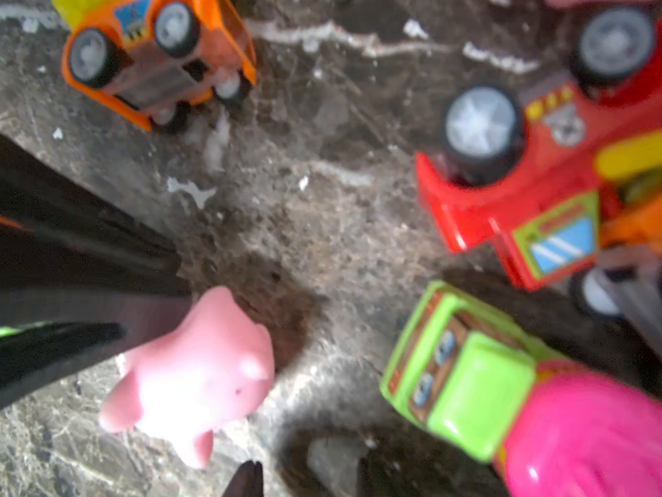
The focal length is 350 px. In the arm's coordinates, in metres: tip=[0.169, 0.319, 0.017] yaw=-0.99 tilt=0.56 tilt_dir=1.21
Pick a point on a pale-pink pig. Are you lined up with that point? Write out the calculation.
Pale-pink pig: at (198, 375)
Where the gripper would land: (314, 459)
Gap right in the picture ≈ -0.018 m
Gap up in the picture ≈ 0.029 m
Picture right, in the arm's axes = (cos(yaw), sin(yaw)) = (cos(-0.99), sin(-0.99)) = (0.549, -0.836)
Picture up, in the arm's axes = (-sin(yaw), cos(yaw)) = (0.836, 0.549)
Move = gap right * picture right + gap up * picture up = -0.018 * (0.549, -0.836) + 0.029 * (0.836, 0.549) = (0.014, 0.031) m
New position = tip + move = (0.169, 0.319) + (0.014, 0.031) = (0.183, 0.350) m
Length of the move = sqrt(0.014^2 + 0.031^2) = 0.034 m
Lined up (within 0.02 m)? 0.034 >= 0.02, so no
